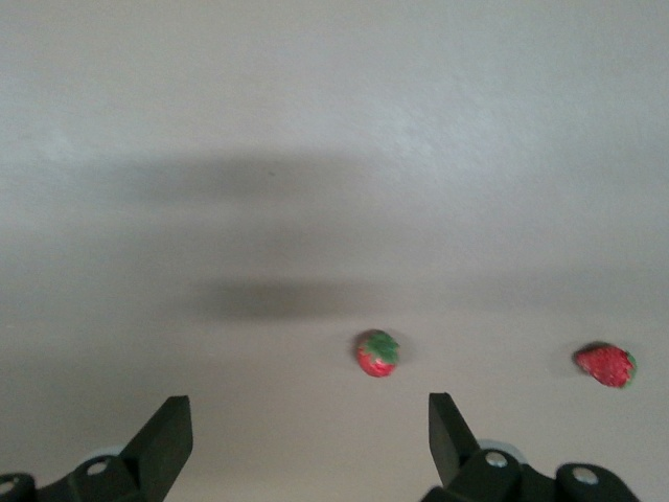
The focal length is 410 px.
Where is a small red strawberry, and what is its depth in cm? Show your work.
Location: (607, 363)
Edge pixels: (597, 379), (614, 345)
Span in the image = √((614 − 597)² + (379 − 345)²) = 38 px
Physical span ≈ 2.9 cm
Depth = focal length × physical span ÷ span in the image = 410 × 2.9 ÷ 38 = 31.3 cm
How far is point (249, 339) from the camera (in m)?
0.32
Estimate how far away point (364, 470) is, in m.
0.35
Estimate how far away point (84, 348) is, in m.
0.33
